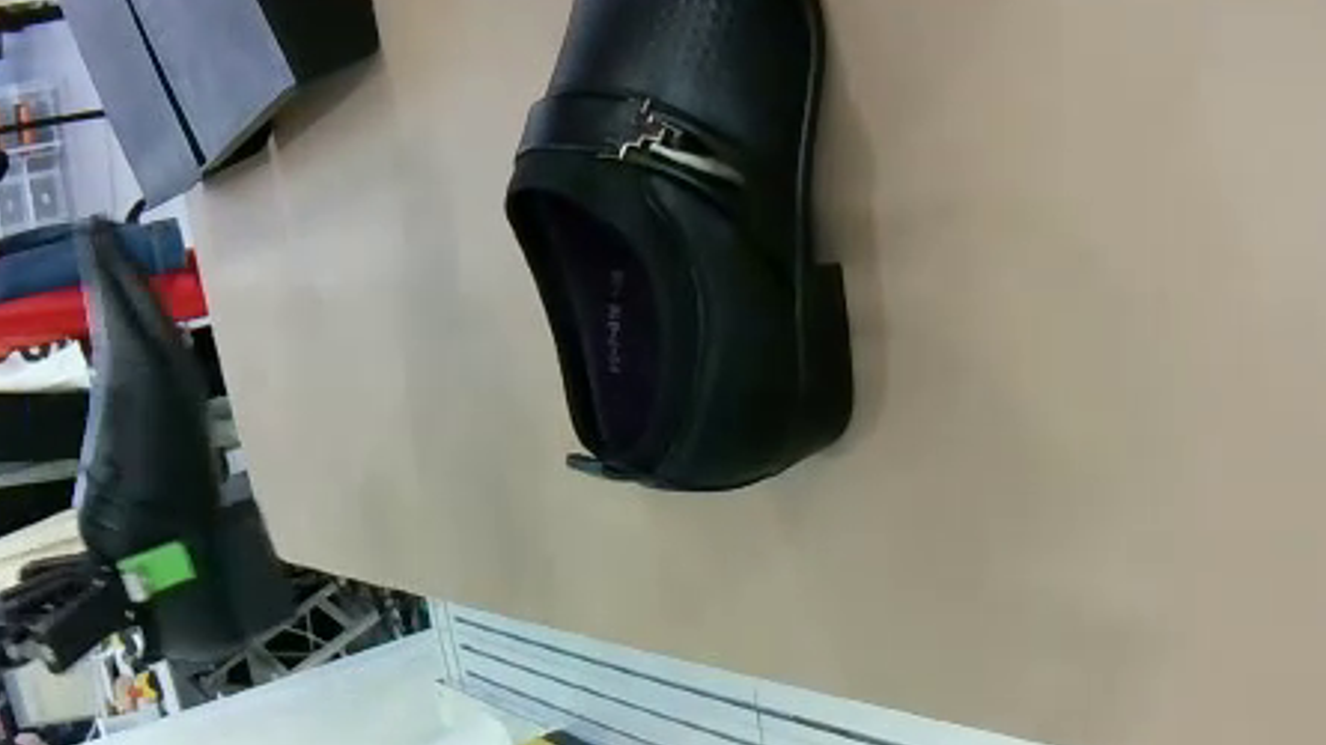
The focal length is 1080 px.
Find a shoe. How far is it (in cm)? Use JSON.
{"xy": [663, 162], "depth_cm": 33.9}
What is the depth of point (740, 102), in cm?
34.3
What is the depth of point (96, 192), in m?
5.804
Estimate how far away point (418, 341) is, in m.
0.693
